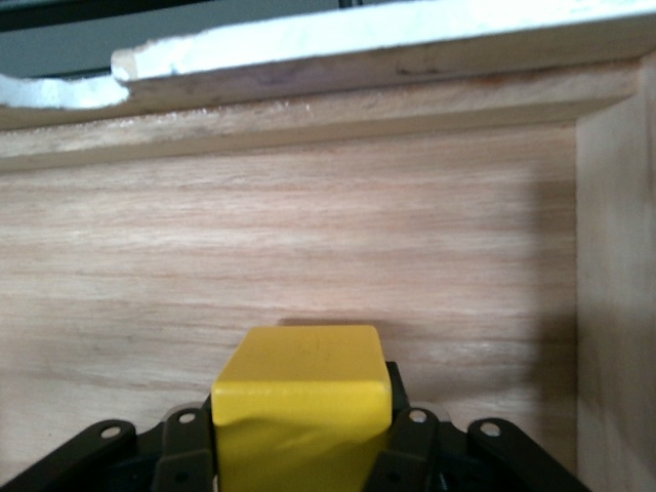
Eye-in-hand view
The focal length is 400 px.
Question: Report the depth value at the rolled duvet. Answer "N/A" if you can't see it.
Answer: N/A

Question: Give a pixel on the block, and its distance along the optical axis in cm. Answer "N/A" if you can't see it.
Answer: [302, 390], 10.8 centimeters

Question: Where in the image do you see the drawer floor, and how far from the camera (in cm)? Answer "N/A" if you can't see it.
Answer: [309, 247], 15.7 centimeters

